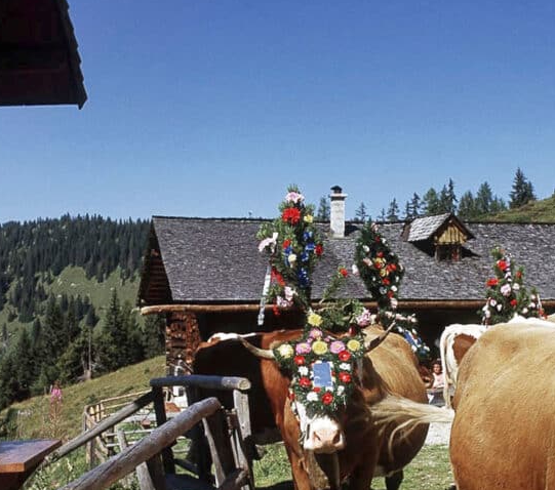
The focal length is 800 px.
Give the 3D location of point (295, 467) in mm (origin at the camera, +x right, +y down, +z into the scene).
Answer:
(163, 1948, 6836)

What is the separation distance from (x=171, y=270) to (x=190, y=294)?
1.39 meters

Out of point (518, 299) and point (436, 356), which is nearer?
point (518, 299)

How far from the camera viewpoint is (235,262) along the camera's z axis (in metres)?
27.8

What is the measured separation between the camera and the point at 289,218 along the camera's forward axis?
293 inches

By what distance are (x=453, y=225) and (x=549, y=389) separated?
26.4 meters

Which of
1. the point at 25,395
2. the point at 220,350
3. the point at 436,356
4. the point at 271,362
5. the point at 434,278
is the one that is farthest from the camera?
the point at 25,395

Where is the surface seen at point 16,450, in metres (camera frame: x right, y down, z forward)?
(-1.68, 1.34, 5.17)

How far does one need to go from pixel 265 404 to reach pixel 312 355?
3.50 meters

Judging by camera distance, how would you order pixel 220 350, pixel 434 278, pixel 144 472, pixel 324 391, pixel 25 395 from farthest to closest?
pixel 25 395 → pixel 434 278 → pixel 220 350 → pixel 324 391 → pixel 144 472

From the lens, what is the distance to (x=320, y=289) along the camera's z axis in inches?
1019

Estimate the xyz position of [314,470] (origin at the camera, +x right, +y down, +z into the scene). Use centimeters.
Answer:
(31, 190, 662)

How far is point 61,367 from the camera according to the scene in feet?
216

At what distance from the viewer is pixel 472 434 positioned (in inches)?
192

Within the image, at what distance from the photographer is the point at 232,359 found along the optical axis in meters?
9.22

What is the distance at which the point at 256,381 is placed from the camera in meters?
9.61

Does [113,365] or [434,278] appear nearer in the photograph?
[434,278]

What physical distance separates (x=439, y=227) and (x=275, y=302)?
22986 millimetres

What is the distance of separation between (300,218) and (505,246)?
1014 inches

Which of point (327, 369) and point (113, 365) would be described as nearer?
point (327, 369)

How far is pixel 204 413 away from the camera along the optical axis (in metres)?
6.08

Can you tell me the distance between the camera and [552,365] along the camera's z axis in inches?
173

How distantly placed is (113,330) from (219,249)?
153ft
